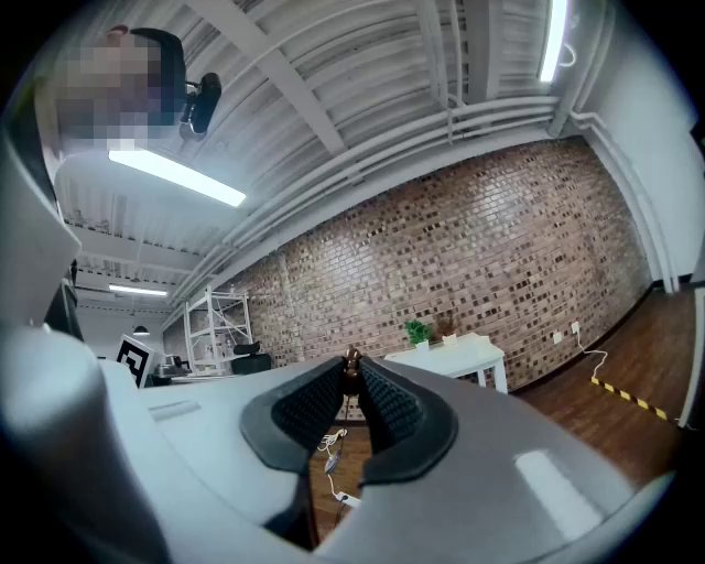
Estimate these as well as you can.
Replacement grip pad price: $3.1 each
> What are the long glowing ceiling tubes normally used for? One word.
Lighting
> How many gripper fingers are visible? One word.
Two
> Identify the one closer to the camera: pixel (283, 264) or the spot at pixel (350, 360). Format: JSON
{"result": "spot at pixel (350, 360)"}
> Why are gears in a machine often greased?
Grease reduces friction and wear between the gear teeth.
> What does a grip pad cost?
$3.1 each
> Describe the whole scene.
A dark two-fingered gripper reaches over a pale, smooth surface in a large indoor room. Behind it are a brick-patterned wall, a white table with a green plant, and a dark wood-look floor with a yellow and black striped strip. White pipes and bright tube lights run along the ceiling.
